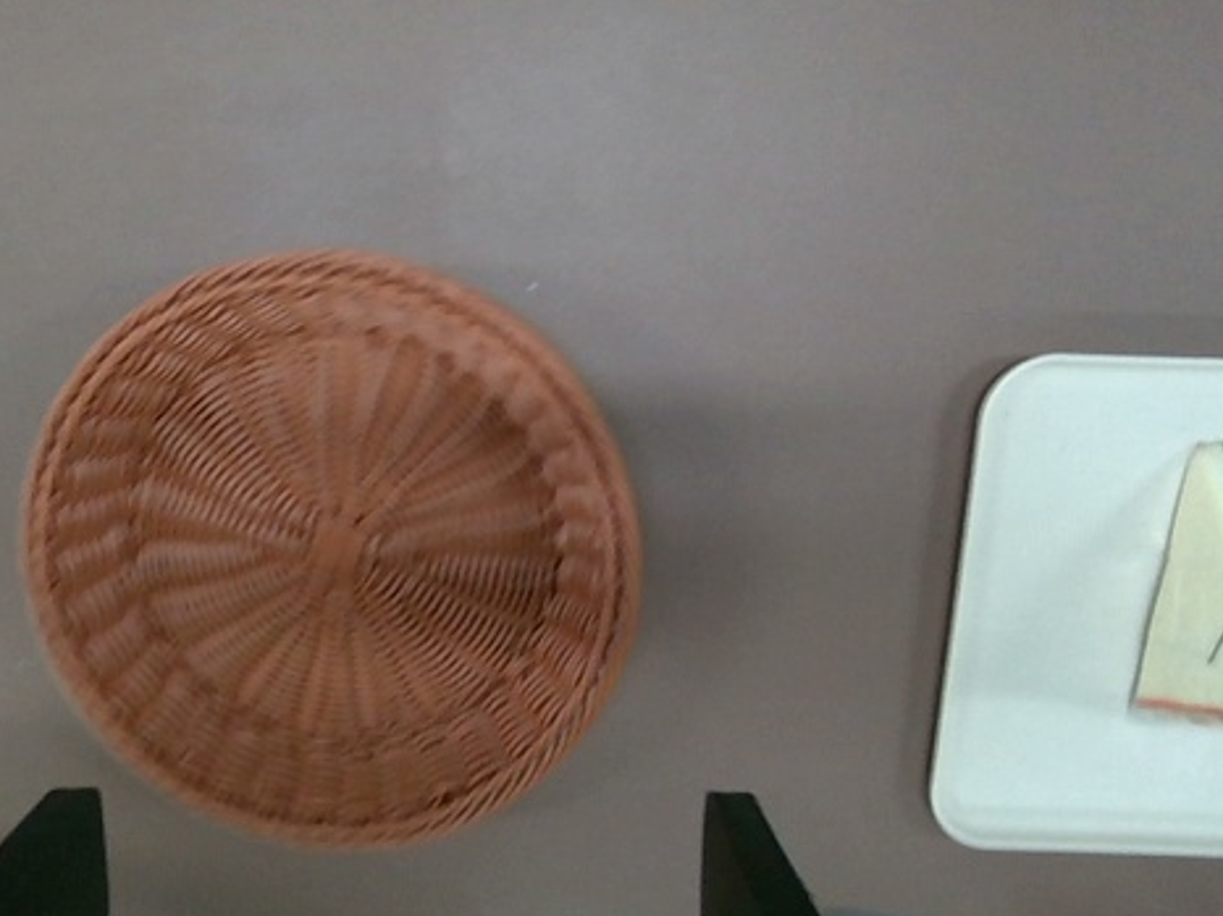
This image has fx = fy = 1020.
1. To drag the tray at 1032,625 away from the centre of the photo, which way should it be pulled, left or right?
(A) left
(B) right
B
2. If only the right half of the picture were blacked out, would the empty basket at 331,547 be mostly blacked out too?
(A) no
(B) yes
A
